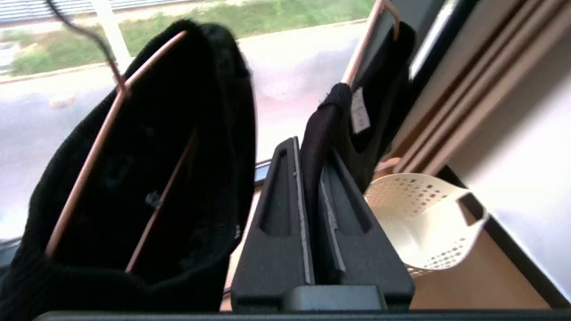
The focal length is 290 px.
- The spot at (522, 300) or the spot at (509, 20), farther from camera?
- The spot at (522, 300).
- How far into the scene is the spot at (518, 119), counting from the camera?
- 994 mm.
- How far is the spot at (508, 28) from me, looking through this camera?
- 770 mm.
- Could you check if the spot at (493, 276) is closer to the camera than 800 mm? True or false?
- False.
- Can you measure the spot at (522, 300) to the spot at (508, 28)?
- 1129 mm.
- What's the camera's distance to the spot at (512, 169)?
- 1067 mm.
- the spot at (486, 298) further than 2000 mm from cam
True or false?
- False.
